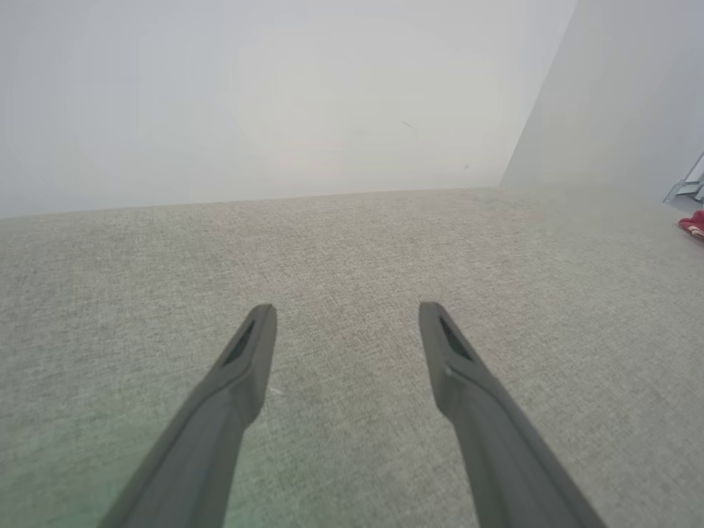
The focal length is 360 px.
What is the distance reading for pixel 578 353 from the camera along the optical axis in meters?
0.176

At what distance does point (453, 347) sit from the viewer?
0.089m

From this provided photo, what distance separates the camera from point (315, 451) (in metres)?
0.126

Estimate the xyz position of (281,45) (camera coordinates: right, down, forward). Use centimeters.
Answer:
(-7.5, -23.1, 37.1)

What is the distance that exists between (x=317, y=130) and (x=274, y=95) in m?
0.069

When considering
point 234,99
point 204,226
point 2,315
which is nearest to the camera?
point 2,315

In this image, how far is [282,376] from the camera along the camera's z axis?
5.75 inches

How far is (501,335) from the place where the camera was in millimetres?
177

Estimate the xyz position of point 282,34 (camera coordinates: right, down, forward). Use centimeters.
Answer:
(-7.3, -24.0, 36.5)

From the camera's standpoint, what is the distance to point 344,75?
0.421m

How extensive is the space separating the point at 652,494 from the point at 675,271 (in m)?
0.196

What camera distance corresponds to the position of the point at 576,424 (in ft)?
0.477

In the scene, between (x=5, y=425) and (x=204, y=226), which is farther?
(x=204, y=226)

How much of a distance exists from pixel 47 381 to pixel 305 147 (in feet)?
1.244

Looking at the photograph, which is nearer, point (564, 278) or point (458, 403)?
point (458, 403)

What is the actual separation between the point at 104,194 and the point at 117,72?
128 millimetres

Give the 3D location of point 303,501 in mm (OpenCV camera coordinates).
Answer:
(-15, 75, 114)

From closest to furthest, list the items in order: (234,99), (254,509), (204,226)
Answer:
(254,509), (204,226), (234,99)

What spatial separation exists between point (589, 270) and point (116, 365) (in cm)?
27.0

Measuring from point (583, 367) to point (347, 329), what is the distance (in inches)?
4.46

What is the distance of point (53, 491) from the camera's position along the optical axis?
0.108 meters

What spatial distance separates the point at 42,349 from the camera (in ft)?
0.475
